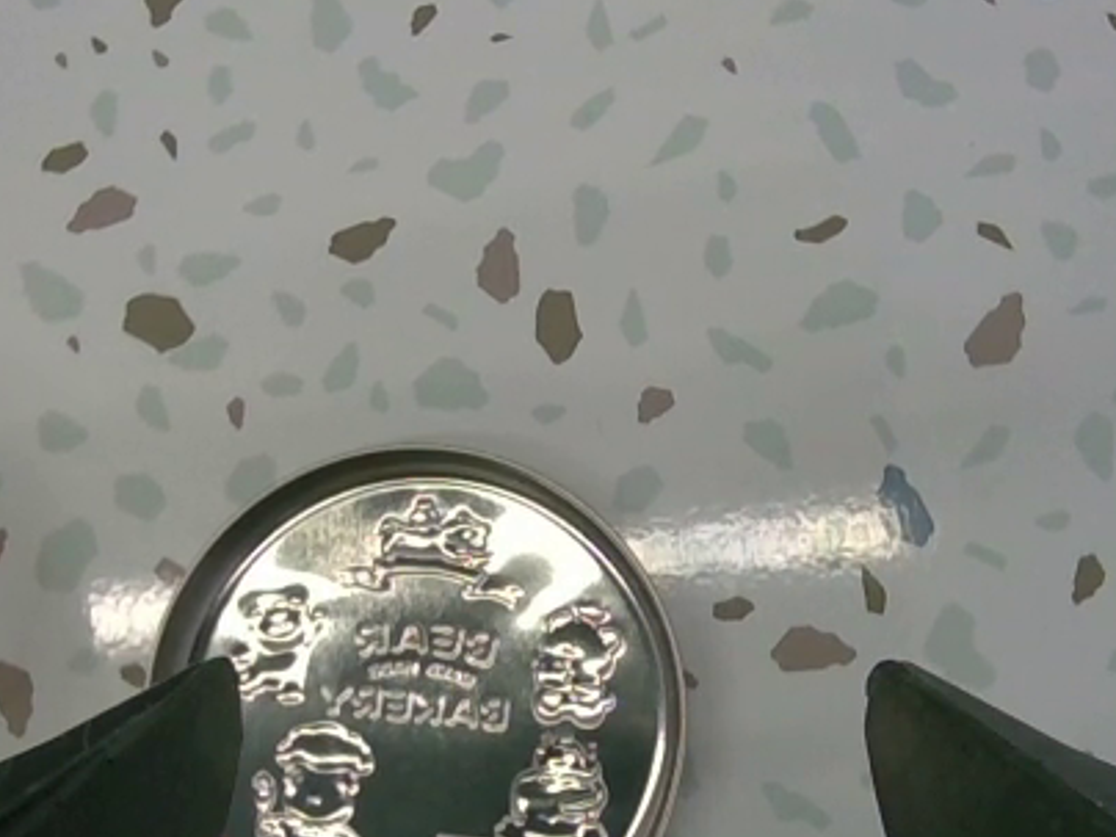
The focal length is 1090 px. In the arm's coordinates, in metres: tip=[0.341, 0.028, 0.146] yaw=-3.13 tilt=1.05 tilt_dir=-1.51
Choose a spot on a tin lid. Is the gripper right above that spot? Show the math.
Tin lid: at (443, 749)
Where the gripper would land: (606, 714)
Gap right in the picture ≈ -0.042 m
Gap up in the picture ≈ -0.010 m
Picture right, in the arm's axes = (cos(yaw), sin(yaw)) = (cos(-3.13), sin(-3.13)) = (-1.000, -0.012)
Picture up, in the arm's axes = (-sin(yaw), cos(yaw)) = (0.012, -1.000)
Move = gap right × picture right + gap up × picture up = -0.042 × (-1.000, -0.012) + (-0.010) × (0.012, -1.000) = (0.042, 0.011) m
New position = tip + move = (0.341, 0.028) + (0.042, 0.011) = (0.383, 0.039) m
Length of the move = √(0.042² + 0.011²) = 0.043 m
Lined up (within 0.02 m)? 0.043 ≥ 0.02, so no
